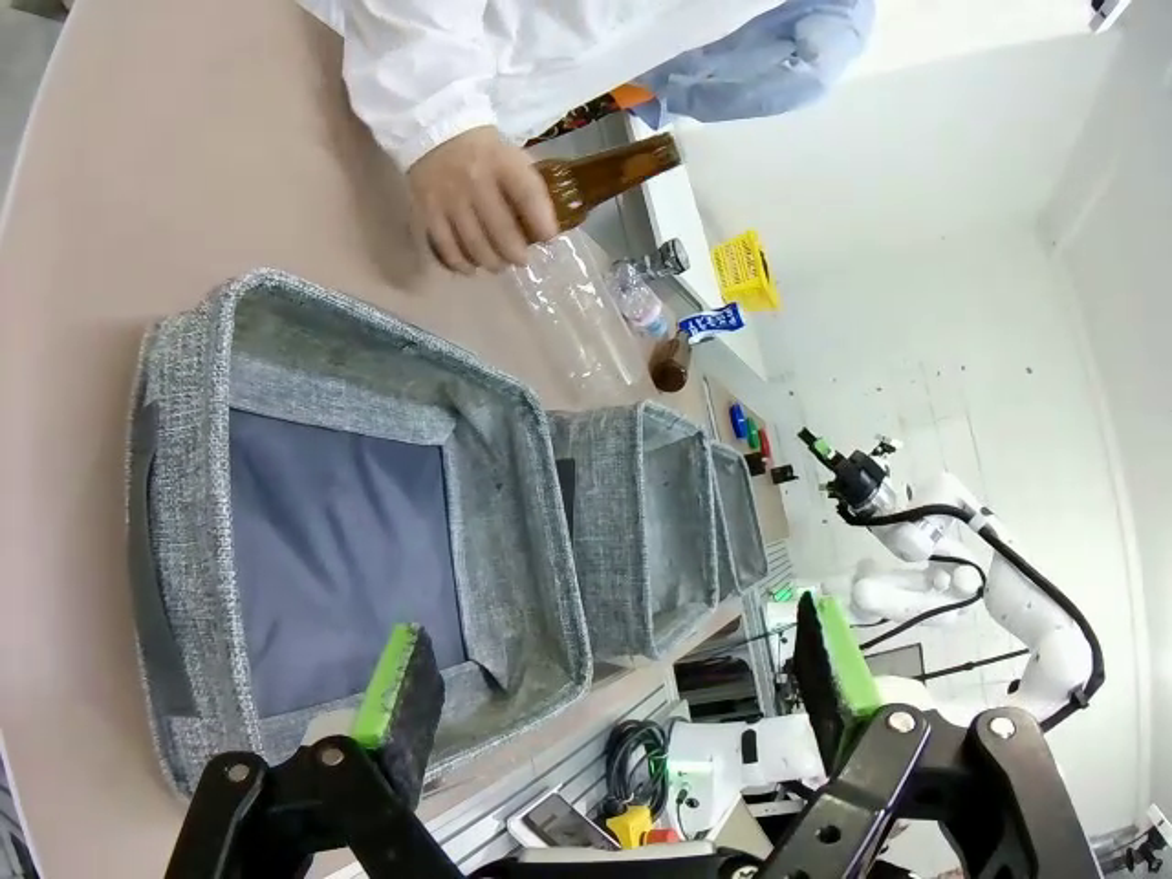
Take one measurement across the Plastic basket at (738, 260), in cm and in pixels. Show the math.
Physical size ≈ 27.3 cm
Edges: (731, 241), (756, 310)
Apparent size = √((756 − 731)² + (310 − 241)²) = 73 px
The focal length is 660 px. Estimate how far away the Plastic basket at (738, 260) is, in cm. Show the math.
Distance from the camera = focal length × physical size ÷ apparent size = 660 × 27.3 ÷ 73 = 246.8 cm
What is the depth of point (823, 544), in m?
3.445
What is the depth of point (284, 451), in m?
0.339
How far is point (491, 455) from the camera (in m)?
0.494
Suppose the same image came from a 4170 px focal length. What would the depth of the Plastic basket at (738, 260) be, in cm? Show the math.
Distance from the camera = focal length × physical size ÷ apparent size = 4170 × 27.3 ÷ 73 = 1559.5 cm
